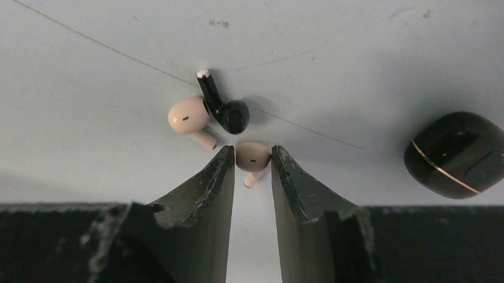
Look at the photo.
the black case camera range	14 cm.
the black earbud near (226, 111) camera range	13 cm.
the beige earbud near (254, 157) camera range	15 cm.
